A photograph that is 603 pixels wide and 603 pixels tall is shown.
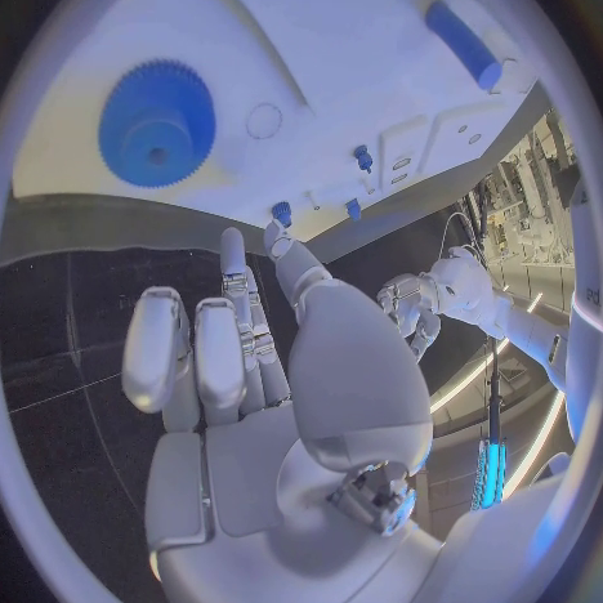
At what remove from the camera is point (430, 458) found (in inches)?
71.86

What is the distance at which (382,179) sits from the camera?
7.88 inches

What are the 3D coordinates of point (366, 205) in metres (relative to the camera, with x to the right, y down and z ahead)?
(0.118, -0.138, 0.285)

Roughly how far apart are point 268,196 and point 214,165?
7.1cm

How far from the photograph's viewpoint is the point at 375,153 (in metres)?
0.15

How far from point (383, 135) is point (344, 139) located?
40 millimetres

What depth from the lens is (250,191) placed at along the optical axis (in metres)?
0.14

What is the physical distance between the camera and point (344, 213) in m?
0.28

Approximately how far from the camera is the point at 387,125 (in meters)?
0.11

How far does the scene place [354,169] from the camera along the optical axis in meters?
0.17

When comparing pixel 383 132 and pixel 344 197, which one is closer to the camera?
pixel 383 132

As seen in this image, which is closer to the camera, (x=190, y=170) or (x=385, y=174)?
(x=190, y=170)

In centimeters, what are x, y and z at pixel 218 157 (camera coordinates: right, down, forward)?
(-5.6, -7.9, 9.5)

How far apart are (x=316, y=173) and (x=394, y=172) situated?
0.11 metres

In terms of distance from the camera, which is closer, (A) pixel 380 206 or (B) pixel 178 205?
(B) pixel 178 205

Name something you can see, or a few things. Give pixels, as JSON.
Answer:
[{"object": "gear", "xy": [156, 124]}]

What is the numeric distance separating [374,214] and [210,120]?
0.36 meters

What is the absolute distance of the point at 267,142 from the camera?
0.332ft
